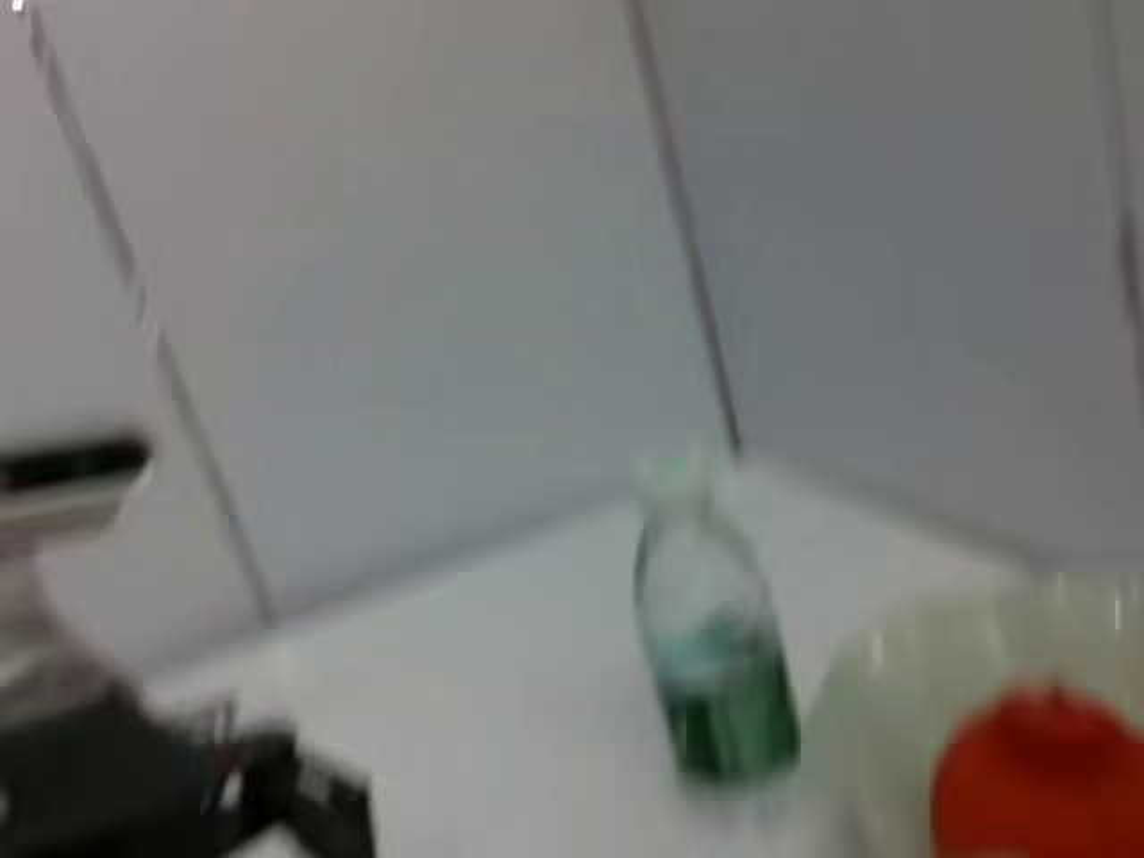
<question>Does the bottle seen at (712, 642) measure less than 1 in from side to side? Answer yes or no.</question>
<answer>no</answer>
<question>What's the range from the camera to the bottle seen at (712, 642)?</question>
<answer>The depth is 449 mm.</answer>
